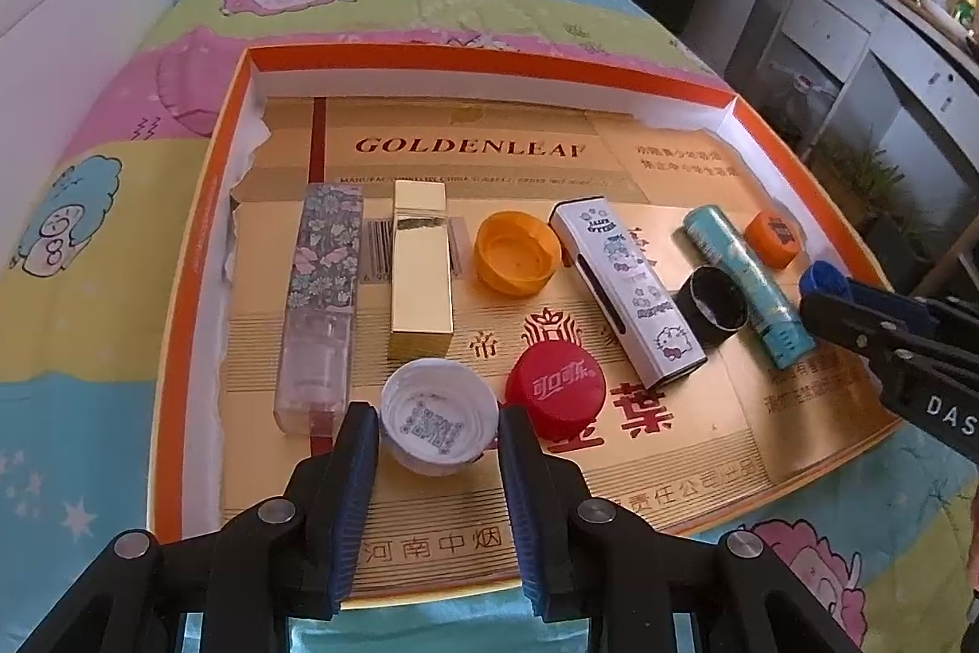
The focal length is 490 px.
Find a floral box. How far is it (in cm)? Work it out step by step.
Location: (324, 287)
Endpoints: (284, 314), (352, 321)
Size in pixels = √((352 - 284)² + (321 - 314)²) = 68 px
True size ≈ 1.9 cm
Distance = focal length × true size / size in pixels = 490 × 1.9 / 68 = 13.7 cm
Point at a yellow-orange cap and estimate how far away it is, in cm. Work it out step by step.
Location: (516, 264)
Endpoints: (474, 240), (558, 268)
Size in pixels = √((558 - 474)² + (268 - 240)²) = 89 px
True size ≈ 3.1 cm
Distance = focal length × true size / size in pixels = 490 × 3.1 / 89 = 17.1 cm
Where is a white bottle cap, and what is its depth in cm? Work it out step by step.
Location: (439, 430)
Endpoints: (439, 358), (439, 475)
Size in pixels = 475 - 358 = 117 px
True size ≈ 3.0 cm
Distance = focal length × true size / size in pixels = 490 × 3.0 / 117 = 12.6 cm
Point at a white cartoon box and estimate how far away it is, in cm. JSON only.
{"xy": [626, 291], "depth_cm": 16.3}
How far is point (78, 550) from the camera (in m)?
0.10
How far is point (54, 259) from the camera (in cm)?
15.1
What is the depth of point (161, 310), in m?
0.15
